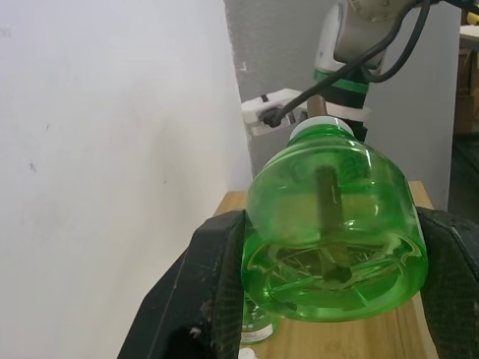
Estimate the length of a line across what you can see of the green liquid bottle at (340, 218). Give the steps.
Real span: about 3.8 cm
Edges: (248, 218), (417, 218)
Span in the image = 417 - 248 = 169 px
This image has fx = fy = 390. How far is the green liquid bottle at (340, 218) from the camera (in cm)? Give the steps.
Depth = focal length * real span / span in the image = 390 * 3.8 / 169 = 8.8 cm
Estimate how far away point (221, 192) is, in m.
0.580
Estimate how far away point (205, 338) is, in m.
0.060
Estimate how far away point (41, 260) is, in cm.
23.7
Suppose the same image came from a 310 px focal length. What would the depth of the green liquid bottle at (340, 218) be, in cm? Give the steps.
Depth = focal length * real span / span in the image = 310 * 3.8 / 169 = 7.0 cm
